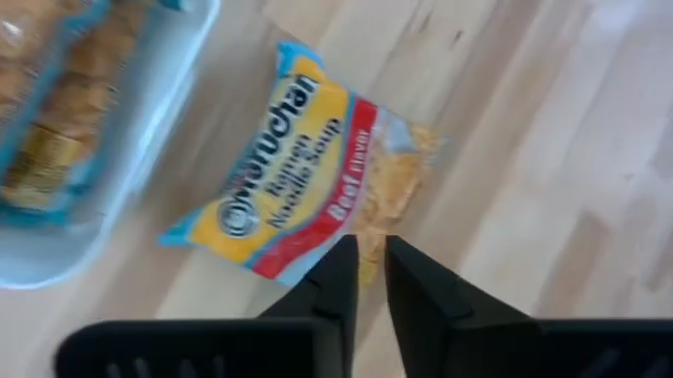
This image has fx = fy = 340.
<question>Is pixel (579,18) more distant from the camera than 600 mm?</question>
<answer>Nope</answer>
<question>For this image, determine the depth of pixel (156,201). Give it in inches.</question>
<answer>7.6 in</answer>
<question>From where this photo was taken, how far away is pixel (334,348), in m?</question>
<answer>0.047 m</answer>
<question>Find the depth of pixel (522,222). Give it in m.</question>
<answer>0.267 m</answer>
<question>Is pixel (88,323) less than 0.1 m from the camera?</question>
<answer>Nope</answer>
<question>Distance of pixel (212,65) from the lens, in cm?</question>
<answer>19.7 cm</answer>
